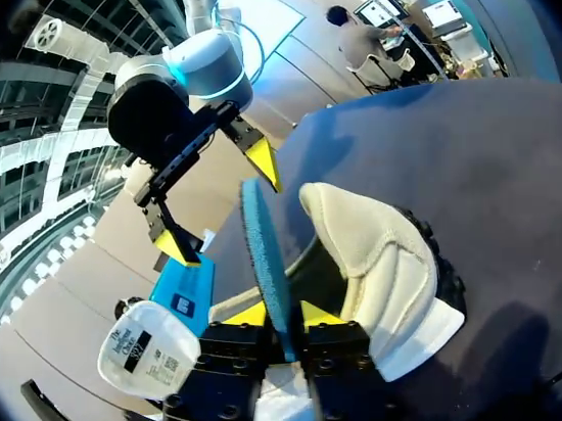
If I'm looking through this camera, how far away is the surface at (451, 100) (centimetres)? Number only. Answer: 19.7
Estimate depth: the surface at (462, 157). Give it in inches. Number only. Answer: 6.1
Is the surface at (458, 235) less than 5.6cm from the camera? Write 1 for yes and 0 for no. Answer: 0
